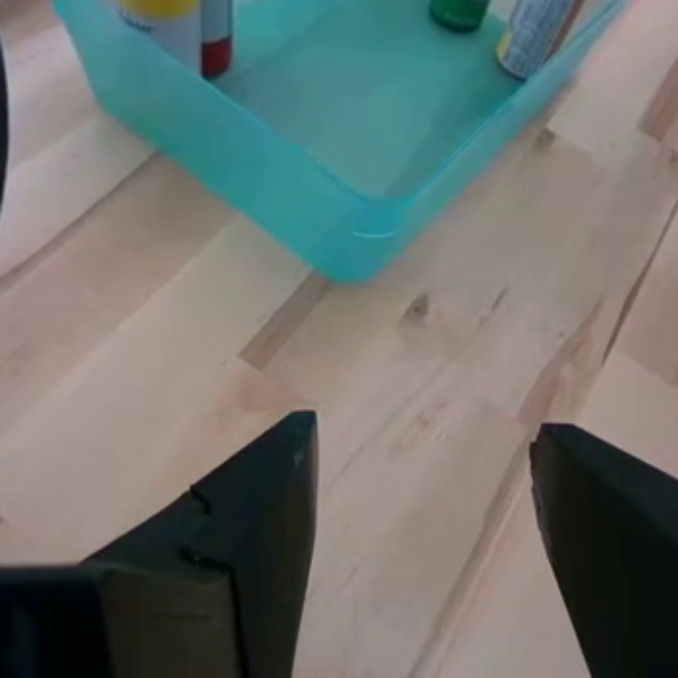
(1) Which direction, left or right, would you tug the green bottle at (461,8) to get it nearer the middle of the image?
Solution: left
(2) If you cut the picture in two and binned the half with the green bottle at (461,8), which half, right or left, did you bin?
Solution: right
